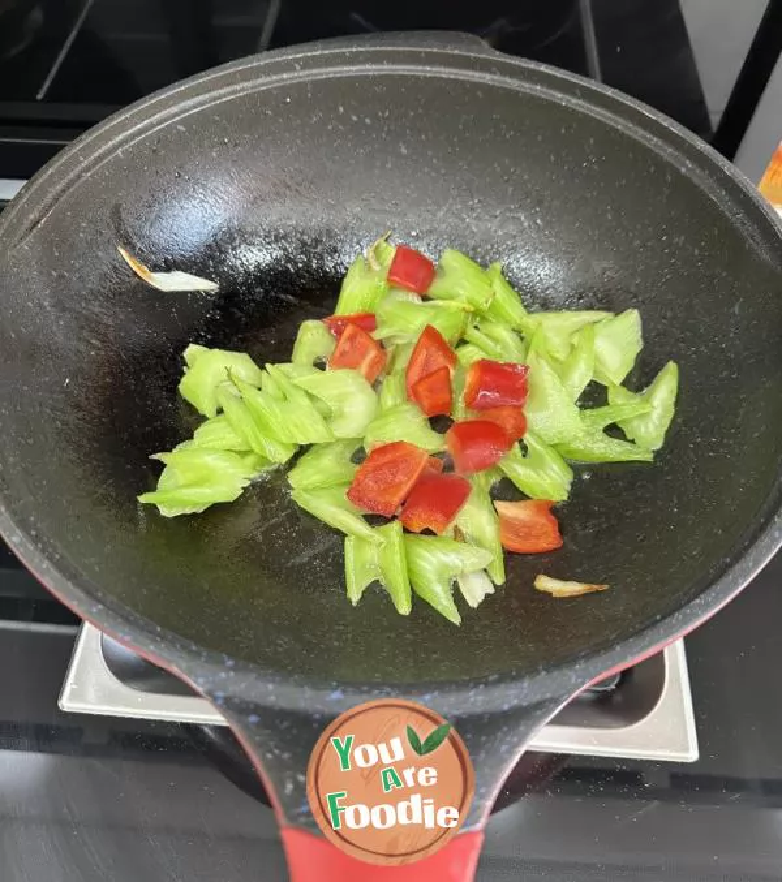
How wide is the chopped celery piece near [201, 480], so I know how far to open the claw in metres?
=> 0.02
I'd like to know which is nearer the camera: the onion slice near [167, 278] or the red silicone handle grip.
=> red silicone handle grip
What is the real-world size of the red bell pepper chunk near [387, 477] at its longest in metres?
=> 0.03
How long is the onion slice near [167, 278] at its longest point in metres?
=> 0.04
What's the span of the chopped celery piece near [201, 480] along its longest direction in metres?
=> 0.05
